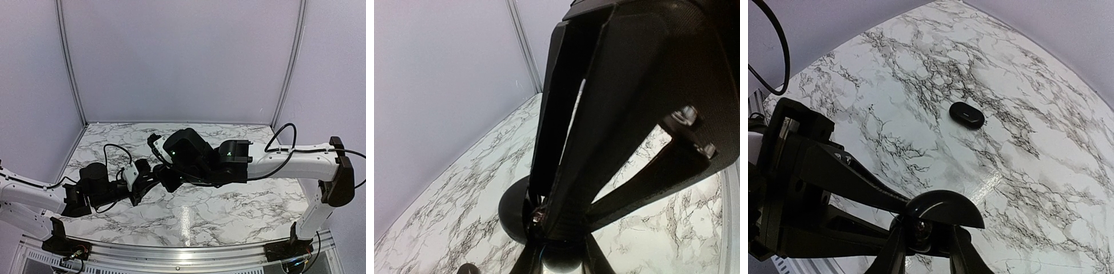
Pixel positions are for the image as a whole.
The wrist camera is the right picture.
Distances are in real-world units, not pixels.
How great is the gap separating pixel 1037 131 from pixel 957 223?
33.5 centimetres

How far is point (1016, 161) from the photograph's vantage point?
0.324 meters

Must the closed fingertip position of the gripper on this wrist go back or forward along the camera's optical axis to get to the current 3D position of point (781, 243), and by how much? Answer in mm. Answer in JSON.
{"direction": "back", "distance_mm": 18}

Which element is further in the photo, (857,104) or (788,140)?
(857,104)

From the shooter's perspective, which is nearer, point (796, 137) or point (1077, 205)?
point (796, 137)

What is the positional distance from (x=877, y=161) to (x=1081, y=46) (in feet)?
1.936

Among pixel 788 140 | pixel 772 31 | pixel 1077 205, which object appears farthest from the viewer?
pixel 772 31

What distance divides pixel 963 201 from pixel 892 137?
0.266m

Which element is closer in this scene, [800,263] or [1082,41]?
[800,263]

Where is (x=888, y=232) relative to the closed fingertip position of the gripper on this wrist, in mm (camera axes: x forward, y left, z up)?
(23, 26, -12)

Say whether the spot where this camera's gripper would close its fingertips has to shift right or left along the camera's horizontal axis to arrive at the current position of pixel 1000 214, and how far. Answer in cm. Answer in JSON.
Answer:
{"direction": "right", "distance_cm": 11.8}

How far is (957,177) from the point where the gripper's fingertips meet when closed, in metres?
0.226

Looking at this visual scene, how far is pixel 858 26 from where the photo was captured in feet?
1.744

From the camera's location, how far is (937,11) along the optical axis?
0.542m

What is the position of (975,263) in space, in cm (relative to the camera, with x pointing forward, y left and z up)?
(6.0, -1.8, -4.7)

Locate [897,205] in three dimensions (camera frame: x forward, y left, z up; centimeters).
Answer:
(10.0, 1.6, -3.7)

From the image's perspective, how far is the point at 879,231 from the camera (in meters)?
0.115

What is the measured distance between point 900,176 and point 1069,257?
341 mm

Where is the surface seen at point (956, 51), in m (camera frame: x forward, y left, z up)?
(0.449, -0.074, 0.207)

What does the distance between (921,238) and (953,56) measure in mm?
427

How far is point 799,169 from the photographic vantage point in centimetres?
8.3

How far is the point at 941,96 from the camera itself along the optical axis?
1.266ft

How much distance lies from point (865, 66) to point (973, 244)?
1.402ft

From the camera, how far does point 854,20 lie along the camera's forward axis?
1.669ft

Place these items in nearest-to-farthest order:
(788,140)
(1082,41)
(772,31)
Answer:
(788,140) → (772,31) → (1082,41)

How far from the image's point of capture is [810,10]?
0.386m

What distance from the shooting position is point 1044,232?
26.5 centimetres
